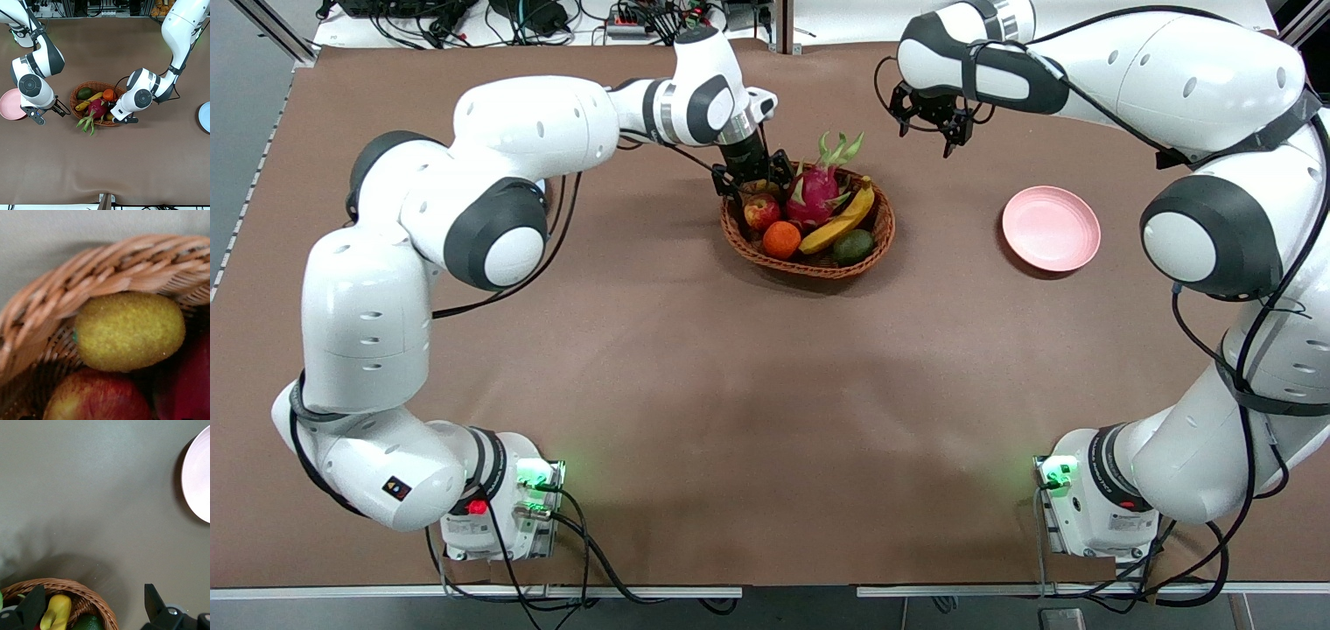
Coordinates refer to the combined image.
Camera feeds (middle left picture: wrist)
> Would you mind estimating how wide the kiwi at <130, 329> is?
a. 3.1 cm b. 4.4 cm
b.
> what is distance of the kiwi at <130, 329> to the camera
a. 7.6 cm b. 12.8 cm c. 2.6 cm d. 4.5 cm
b.
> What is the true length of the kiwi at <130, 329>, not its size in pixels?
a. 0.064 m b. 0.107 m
a.
